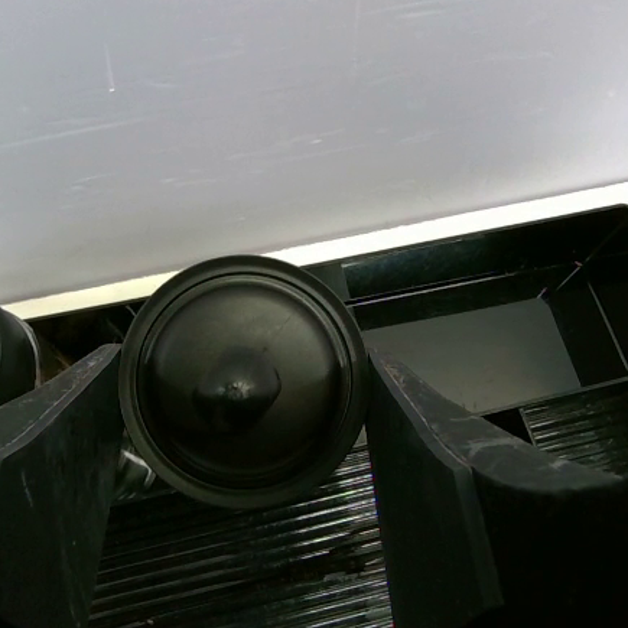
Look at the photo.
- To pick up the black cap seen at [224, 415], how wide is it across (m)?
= 0.053
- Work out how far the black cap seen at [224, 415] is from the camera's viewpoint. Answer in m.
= 0.117
